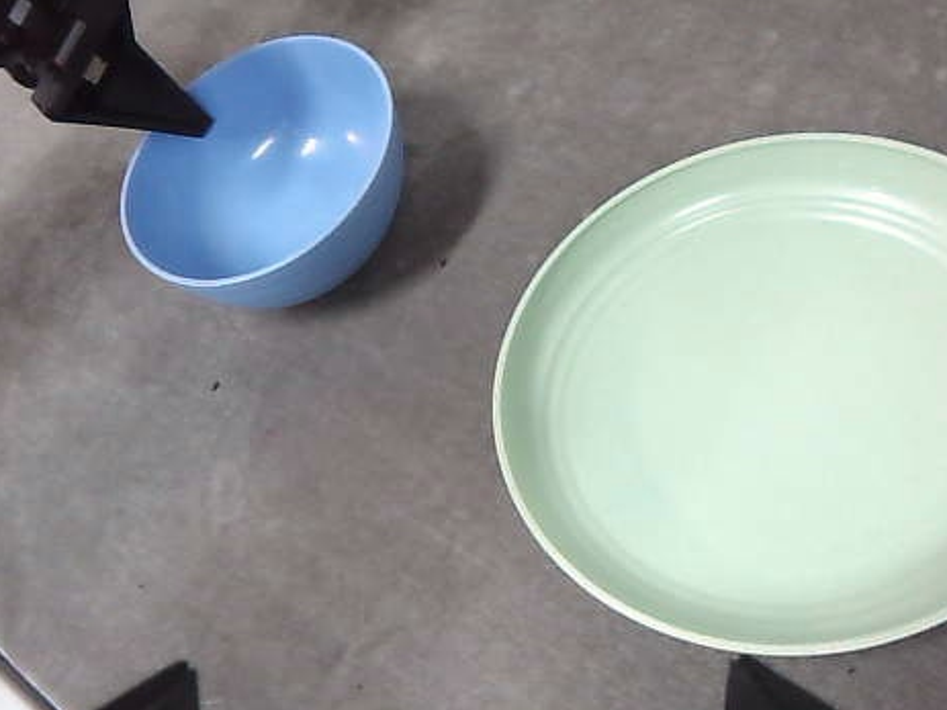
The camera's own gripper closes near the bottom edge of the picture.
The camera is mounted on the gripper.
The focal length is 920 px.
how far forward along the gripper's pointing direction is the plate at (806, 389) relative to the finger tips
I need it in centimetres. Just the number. 21.9
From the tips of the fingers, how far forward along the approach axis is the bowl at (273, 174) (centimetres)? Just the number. 39.3
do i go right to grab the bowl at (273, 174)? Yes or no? no
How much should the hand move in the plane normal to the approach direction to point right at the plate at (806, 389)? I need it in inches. right: 4.9, down: 0.9
